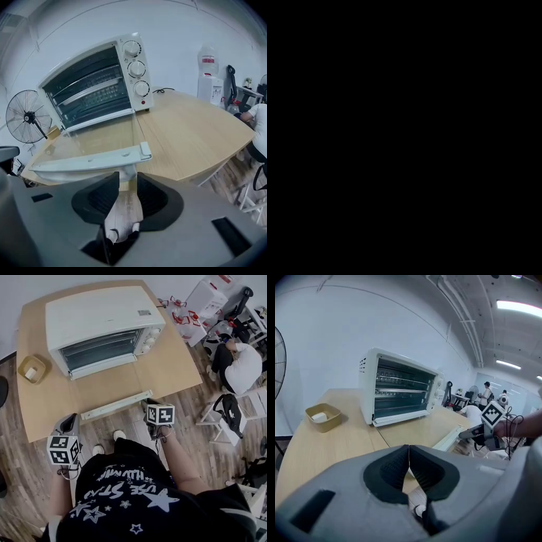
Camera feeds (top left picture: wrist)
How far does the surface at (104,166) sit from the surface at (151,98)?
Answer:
25.1 cm.
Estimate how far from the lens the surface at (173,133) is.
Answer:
18.7 cm.
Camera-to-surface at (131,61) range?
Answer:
18.2 cm.
